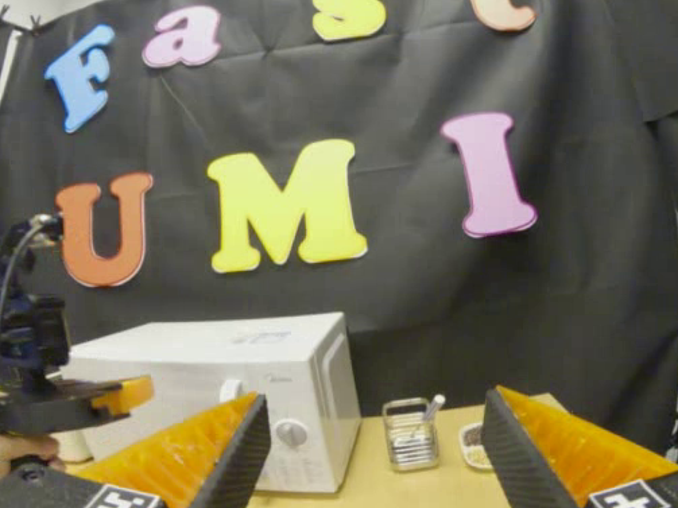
[request] Estimate depth: the microwave oven @ x=248, y=380. Tell me briefly.
[reply] It's 520 mm away.
[request] What depth does the camera see the point at x=119, y=357 at? Tell me briefly.
[reply] About 565 mm from the camera.
[request] Estimate the distance between the camera and the point at x=394, y=73. Tell me briefly.
[reply] It's about 940 mm away.
[request] I want to know how far the point at x=127, y=0 is from the camera. Tell me briefly.
[reply] About 1029 mm from the camera.
